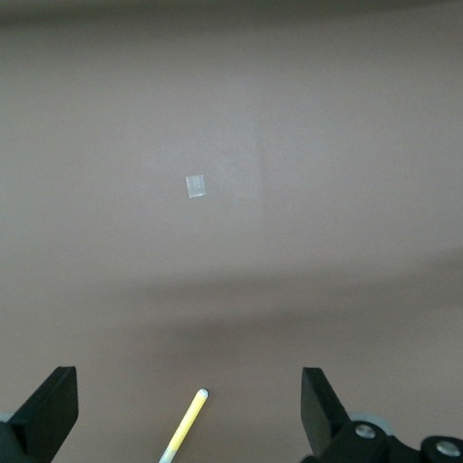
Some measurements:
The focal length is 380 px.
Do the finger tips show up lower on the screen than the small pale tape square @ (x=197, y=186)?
yes
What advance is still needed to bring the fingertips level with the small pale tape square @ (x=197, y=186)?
approximately 38.0 centimetres
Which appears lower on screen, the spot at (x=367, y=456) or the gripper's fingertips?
the spot at (x=367, y=456)
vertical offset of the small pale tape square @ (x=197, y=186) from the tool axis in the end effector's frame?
up by 9.2 centimetres
